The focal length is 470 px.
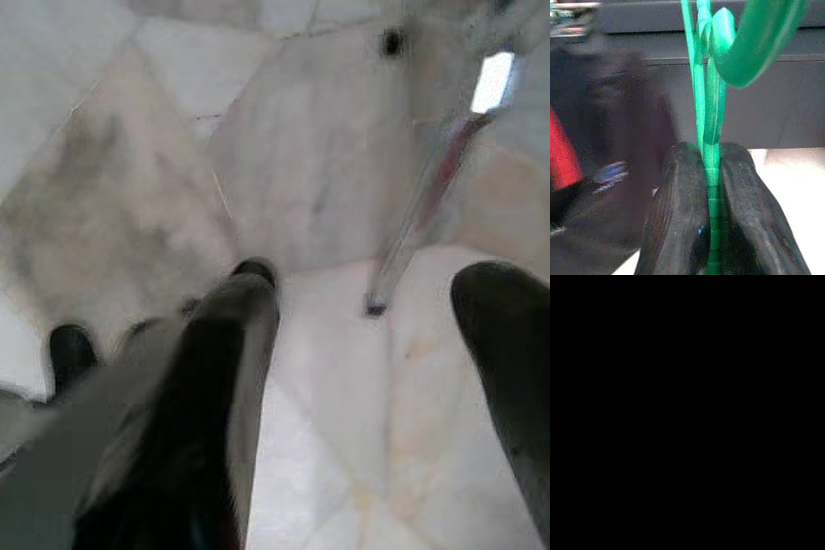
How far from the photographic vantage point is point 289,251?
0.632 metres

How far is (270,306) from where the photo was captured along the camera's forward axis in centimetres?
10.0

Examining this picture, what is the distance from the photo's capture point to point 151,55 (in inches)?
24.48

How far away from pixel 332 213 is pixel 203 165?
0.609 feet

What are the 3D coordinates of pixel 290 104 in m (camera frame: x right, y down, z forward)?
(0.022, -0.227, 0.615)

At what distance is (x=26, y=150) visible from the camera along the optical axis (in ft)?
2.105

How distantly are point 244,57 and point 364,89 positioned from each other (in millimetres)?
164

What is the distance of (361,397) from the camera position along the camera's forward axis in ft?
2.115

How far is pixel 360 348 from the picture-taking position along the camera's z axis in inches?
25.15

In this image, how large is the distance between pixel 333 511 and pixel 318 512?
21 mm

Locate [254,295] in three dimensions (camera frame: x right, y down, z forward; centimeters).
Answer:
(-0.4, 0.4, 9.3)

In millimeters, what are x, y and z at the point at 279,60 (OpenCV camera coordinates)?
(6, -283, 611)

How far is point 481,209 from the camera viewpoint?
617 millimetres

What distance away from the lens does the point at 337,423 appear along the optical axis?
2.130 feet

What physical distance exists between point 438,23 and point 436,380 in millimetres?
478

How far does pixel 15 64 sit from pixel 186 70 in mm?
232

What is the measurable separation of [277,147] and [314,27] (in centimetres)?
16.5

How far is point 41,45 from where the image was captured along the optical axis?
2.070 feet
